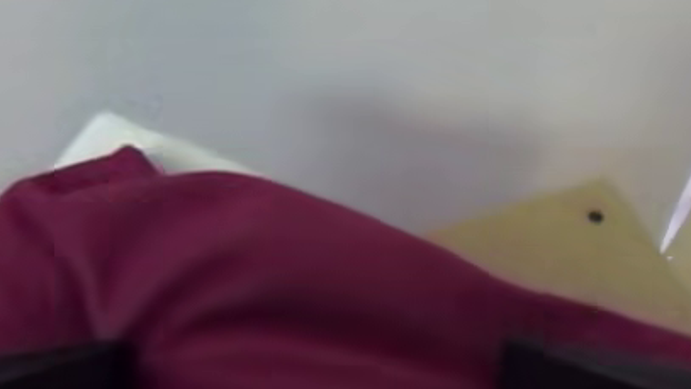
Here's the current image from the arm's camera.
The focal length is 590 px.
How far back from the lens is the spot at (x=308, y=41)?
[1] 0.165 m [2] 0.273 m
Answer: [2] 0.273 m
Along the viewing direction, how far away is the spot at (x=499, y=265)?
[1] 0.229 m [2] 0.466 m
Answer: [1] 0.229 m
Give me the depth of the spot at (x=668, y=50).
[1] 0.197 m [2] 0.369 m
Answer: [2] 0.369 m
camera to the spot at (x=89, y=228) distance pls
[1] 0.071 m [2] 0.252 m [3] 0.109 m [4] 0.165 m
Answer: [3] 0.109 m
